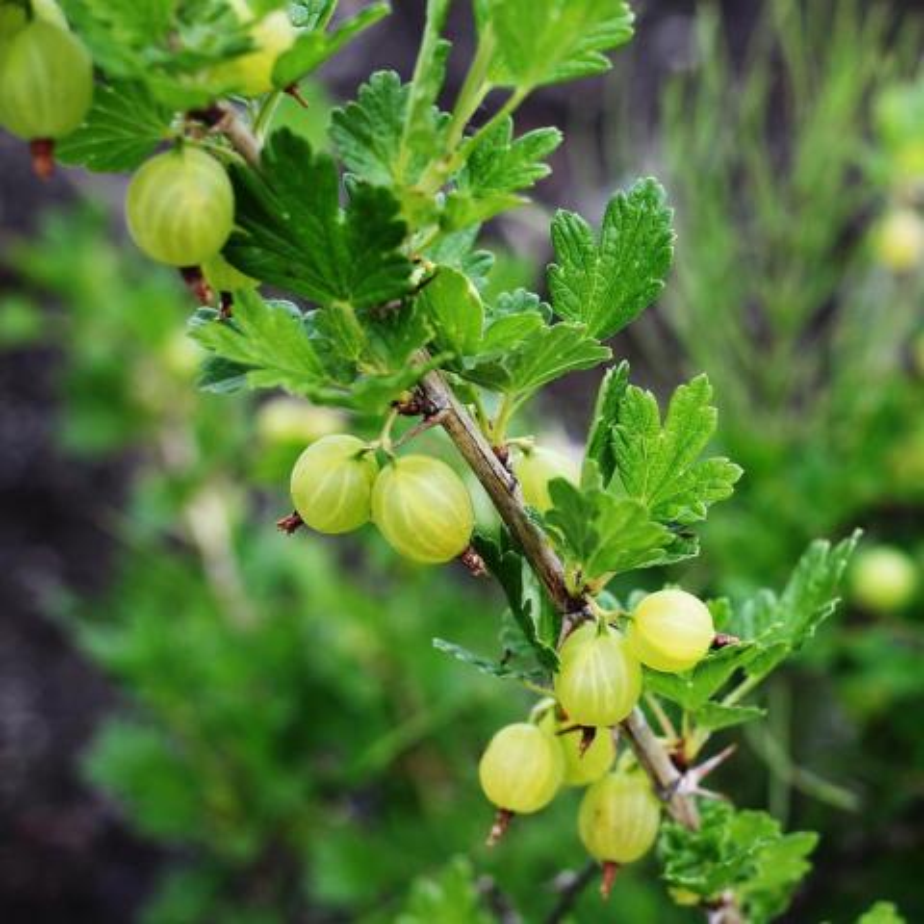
| the brown twig at pixel (516, 528) range from camera | 30 centimetres |
